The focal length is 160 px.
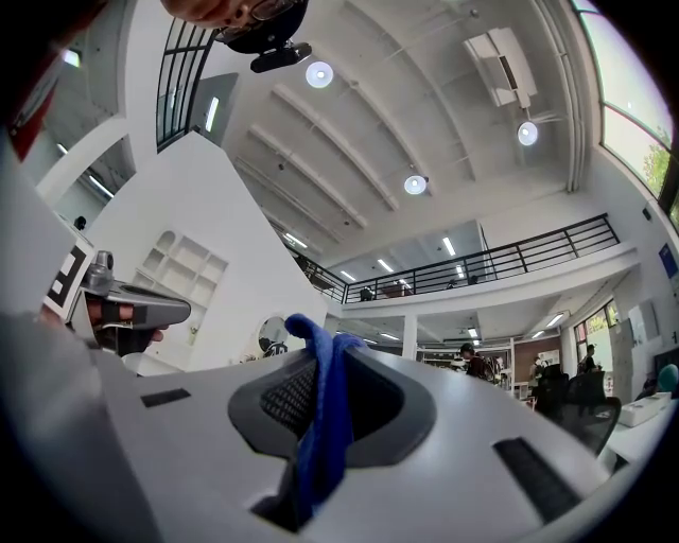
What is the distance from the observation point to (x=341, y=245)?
6875mm

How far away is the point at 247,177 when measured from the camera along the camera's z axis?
5.163m

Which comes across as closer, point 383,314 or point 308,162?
point 383,314

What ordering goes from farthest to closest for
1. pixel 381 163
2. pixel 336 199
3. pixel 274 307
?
pixel 336 199 → pixel 381 163 → pixel 274 307

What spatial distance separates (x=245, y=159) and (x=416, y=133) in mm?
5649

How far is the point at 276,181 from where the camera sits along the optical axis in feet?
17.459

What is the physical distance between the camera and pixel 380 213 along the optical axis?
569.0 cm

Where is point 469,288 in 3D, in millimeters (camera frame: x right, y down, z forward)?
(2498, 345, 2619)

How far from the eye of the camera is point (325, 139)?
391.1 cm

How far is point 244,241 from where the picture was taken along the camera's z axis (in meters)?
2.177

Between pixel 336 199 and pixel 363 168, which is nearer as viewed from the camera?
pixel 363 168

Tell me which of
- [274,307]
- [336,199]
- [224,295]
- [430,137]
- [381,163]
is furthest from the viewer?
[336,199]

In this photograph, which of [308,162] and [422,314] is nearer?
[422,314]

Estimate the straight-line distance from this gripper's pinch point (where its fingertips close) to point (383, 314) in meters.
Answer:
4.075

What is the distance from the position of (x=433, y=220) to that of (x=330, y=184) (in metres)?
3.560

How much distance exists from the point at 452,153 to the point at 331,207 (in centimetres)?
430.8

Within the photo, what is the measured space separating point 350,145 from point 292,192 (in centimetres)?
278.3

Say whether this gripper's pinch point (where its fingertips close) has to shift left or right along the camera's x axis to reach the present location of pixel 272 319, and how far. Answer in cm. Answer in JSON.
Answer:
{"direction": "left", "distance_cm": 102.2}

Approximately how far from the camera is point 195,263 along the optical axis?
163.8 centimetres

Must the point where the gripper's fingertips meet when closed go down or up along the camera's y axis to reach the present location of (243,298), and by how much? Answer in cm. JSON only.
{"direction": "down", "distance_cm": 32.3}

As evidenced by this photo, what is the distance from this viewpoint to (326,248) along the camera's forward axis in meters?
7.657

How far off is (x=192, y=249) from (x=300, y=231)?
5.728 meters

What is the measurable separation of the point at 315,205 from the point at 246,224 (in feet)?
13.468

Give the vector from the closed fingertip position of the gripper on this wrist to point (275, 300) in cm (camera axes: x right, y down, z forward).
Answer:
(-99.8, 39.8, 222.6)

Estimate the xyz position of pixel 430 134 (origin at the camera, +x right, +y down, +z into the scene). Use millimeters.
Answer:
(2248, -3461, 2985)

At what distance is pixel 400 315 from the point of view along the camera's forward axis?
355.0 cm

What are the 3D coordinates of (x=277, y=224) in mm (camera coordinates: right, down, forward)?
(-2878, -2135, 6829)
